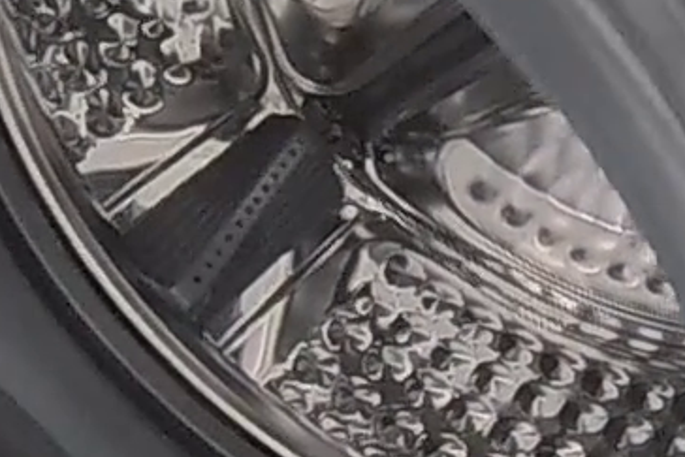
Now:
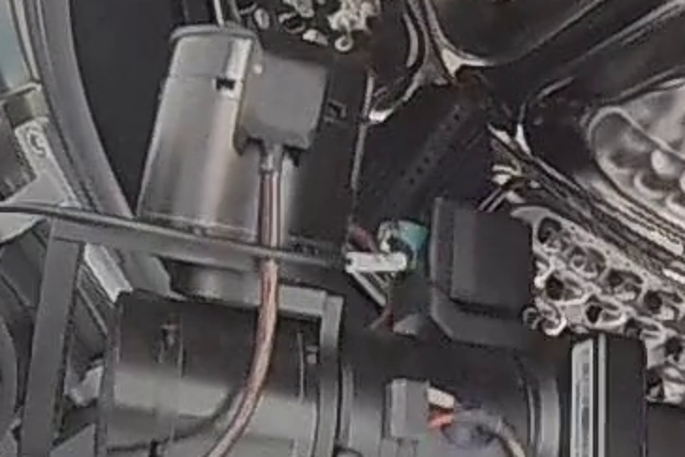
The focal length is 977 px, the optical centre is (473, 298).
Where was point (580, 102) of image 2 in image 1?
[429, 134]
